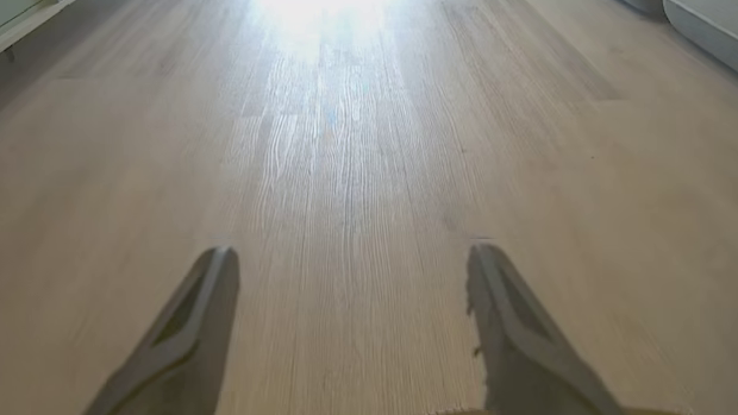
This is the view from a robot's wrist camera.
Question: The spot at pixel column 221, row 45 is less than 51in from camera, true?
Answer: no

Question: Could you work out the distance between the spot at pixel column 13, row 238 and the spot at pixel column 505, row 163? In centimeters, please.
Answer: 85.8

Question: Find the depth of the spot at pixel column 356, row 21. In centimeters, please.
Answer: 184.8

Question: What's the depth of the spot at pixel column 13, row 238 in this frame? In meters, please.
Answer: 0.955

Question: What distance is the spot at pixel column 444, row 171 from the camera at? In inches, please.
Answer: 42.4

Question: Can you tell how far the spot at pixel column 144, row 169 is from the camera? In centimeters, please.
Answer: 112.8

